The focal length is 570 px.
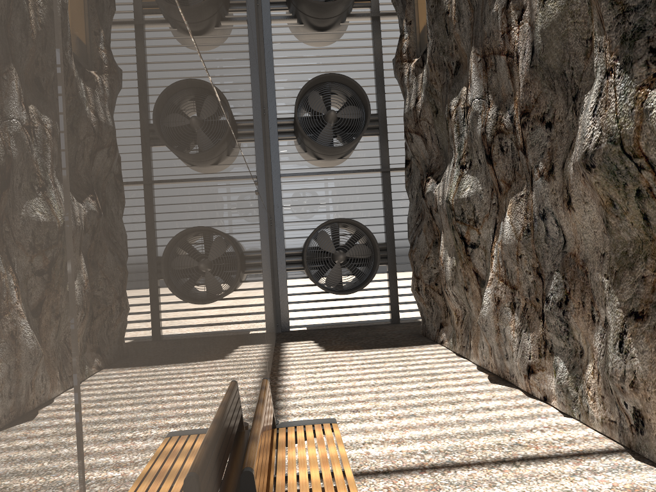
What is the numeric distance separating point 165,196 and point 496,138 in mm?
5711

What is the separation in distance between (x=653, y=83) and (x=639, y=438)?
101 inches

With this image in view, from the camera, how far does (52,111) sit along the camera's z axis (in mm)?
821

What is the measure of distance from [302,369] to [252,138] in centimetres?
359

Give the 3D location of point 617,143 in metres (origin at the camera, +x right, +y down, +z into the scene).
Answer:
(2.04, -0.72, 4.00)

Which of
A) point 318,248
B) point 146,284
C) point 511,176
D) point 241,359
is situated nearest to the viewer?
point 146,284

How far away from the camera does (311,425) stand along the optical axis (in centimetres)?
402

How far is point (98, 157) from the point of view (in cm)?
101

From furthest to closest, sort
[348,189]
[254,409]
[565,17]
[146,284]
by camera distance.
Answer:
[348,189], [565,17], [254,409], [146,284]

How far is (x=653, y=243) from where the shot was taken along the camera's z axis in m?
4.08

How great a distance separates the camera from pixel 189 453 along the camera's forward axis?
169cm

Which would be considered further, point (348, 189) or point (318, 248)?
point (348, 189)

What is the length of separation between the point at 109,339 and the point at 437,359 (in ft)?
25.9

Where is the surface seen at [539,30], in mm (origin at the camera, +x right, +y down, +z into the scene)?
(1957, -1993, 5252)

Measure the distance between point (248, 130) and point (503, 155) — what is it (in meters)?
2.92

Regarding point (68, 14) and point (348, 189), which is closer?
point (68, 14)

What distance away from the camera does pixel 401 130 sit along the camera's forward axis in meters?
13.5

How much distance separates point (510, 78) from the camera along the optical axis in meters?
6.19

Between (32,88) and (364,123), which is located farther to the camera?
(364,123)

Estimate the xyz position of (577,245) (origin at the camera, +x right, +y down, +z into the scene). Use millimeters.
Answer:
(2253, -3, 5129)

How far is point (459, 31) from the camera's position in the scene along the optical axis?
7.72 m

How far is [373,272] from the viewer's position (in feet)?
38.9

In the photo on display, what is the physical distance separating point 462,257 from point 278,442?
195 inches
